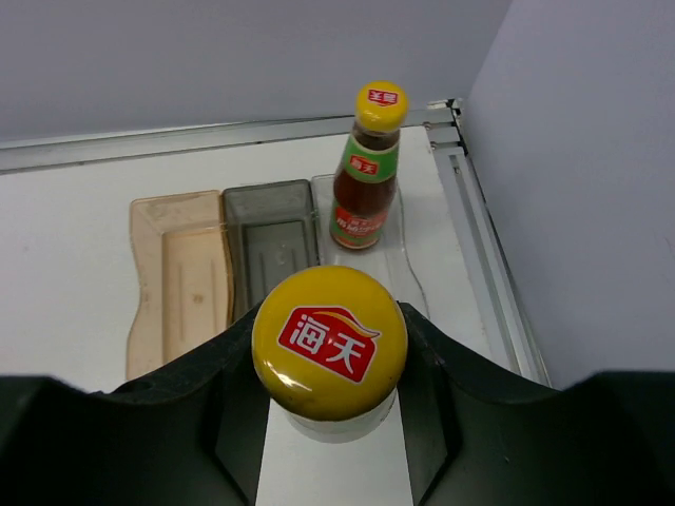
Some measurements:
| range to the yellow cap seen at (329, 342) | 4 inches |
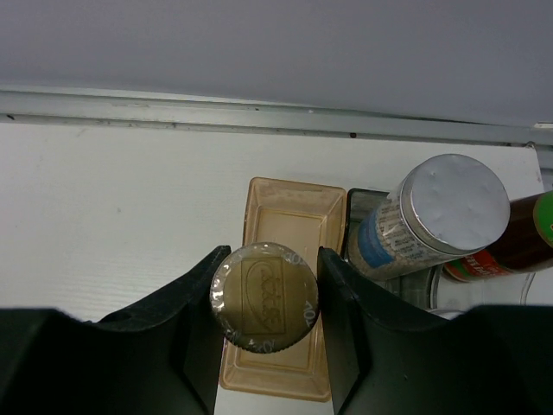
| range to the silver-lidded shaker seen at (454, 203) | 7 inches |
